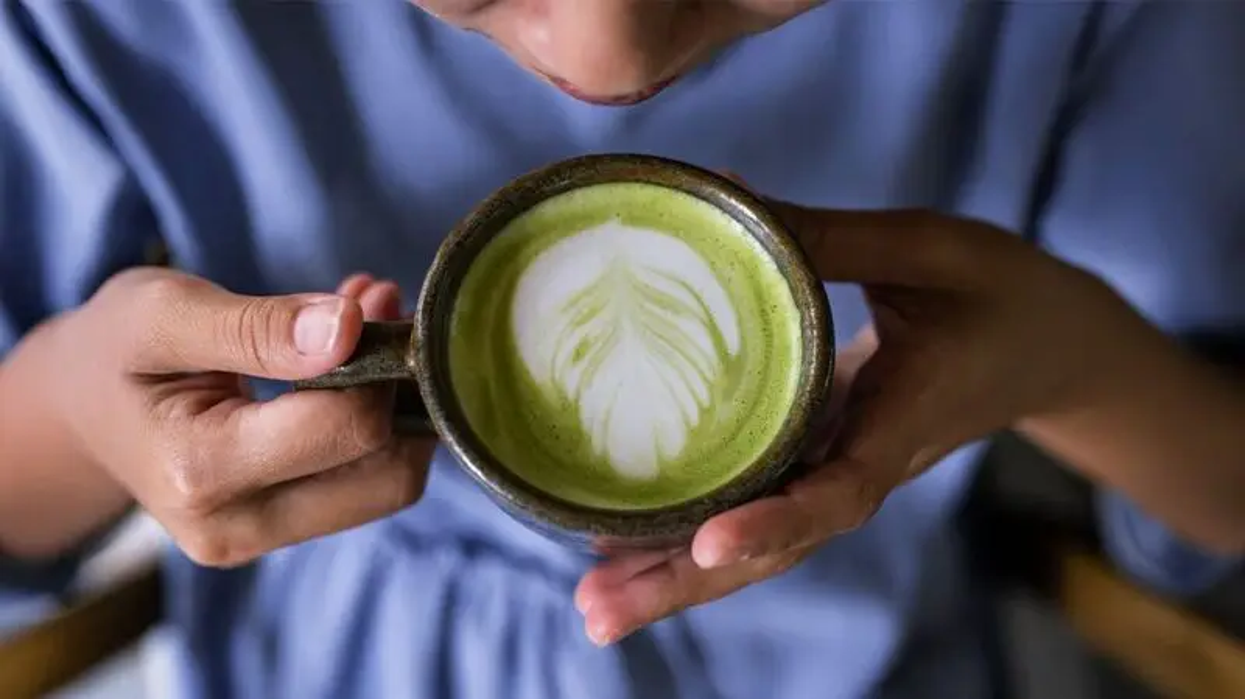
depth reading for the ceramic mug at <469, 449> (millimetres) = 424
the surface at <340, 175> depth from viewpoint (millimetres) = 561
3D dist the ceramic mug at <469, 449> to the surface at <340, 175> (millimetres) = 163
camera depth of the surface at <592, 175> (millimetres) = 447
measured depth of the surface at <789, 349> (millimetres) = 450
